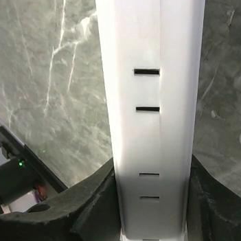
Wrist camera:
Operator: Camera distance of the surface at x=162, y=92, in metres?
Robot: roughly 0.087 m
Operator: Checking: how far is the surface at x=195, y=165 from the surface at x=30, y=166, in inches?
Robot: roughly 15.5 in
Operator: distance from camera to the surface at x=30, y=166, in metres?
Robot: roughly 0.461 m
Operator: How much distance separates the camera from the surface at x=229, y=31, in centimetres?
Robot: roughly 12.7 cm
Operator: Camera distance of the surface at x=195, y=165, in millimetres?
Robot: roughly 114 mm
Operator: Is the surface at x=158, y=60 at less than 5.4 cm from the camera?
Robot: no
